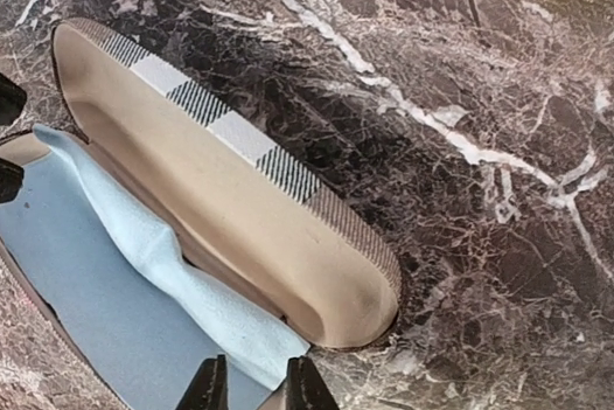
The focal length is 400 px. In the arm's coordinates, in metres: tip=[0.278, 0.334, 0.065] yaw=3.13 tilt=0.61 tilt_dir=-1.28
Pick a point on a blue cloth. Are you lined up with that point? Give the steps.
Blue cloth: at (145, 321)
Where the gripper would land if lowered straight down: (278, 338)
Offset right in the image ≈ -0.046 m
Offset up in the image ≈ 0.004 m
Image right, in the arm's axes = (cos(yaw), sin(yaw)) = (cos(3.13), sin(3.13)) = (-1.000, 0.012)
Image up, in the arm's axes = (-sin(yaw), cos(yaw)) = (-0.012, -1.000)
Move = offset right × image right + offset up × image up = -0.046 × (-1.000, 0.012) + 0.004 × (-0.012, -1.000) = (0.046, -0.005) m
Target = tip + move = (0.278, 0.334) + (0.046, -0.005) = (0.324, 0.329) m
Distance to move = √(0.046² + (-0.005)²) = 0.046 m
Lined up (within 0.02 m)? 0.046 ≥ 0.02, so no
